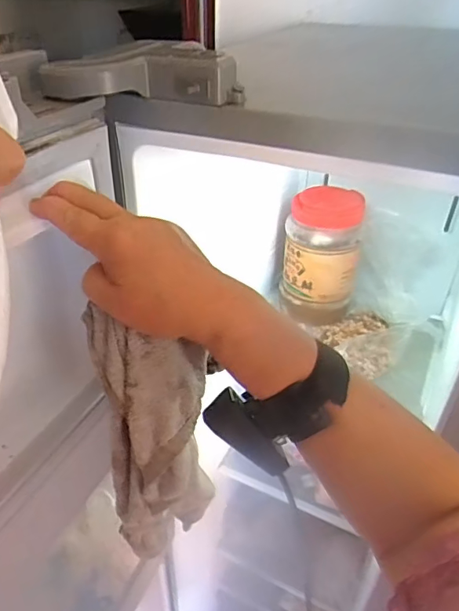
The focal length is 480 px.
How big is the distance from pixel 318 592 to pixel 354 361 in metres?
0.581

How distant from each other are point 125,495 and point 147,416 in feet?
0.355

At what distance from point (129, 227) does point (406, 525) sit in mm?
258

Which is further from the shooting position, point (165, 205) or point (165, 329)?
point (165, 205)

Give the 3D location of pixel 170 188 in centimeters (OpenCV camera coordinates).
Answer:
(-11.6, -22.8, 95.8)

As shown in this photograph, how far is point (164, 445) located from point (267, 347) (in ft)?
0.443

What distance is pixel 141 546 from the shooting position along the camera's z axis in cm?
46.8

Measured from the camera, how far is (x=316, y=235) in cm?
75.7

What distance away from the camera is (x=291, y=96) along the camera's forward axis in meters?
0.989

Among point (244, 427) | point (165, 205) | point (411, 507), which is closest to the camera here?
point (411, 507)

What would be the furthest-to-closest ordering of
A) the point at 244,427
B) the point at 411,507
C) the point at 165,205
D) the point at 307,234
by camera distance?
the point at 165,205
the point at 307,234
the point at 244,427
the point at 411,507

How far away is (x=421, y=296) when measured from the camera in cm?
88.8

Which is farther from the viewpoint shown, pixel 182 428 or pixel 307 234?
pixel 307 234

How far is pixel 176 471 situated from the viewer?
0.401 metres

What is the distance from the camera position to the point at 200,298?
304mm

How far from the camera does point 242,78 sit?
3.531 feet

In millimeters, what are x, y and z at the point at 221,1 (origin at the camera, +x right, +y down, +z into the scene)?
(-17, -609, 1006)

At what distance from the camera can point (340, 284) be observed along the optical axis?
0.791 meters

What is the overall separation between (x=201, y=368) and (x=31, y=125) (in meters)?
0.223

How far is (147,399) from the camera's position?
1.174 ft

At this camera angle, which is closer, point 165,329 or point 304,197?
point 165,329

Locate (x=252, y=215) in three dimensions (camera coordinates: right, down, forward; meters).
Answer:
(0.040, -0.162, 0.883)

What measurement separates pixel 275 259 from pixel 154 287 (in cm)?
59.4
